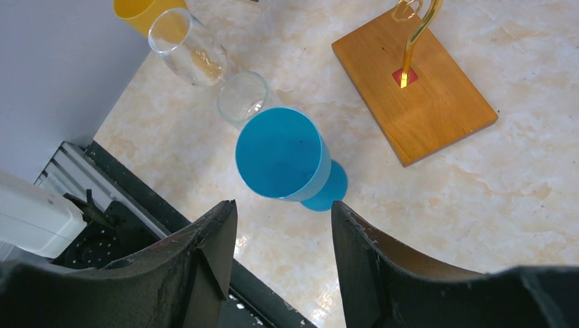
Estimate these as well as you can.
Prompt: In this picture, how far from the camera is pixel x=52, y=58?
Response: 520 mm.

Prompt: In this picture, how far from the camera is pixel x=498, y=130?
Response: 358 mm.

Prompt: In this picture, how far from the camera is pixel x=125, y=79?
Response: 640 mm.

Prompt: In this picture, how far from the camera is pixel x=208, y=266?
Response: 97 mm.

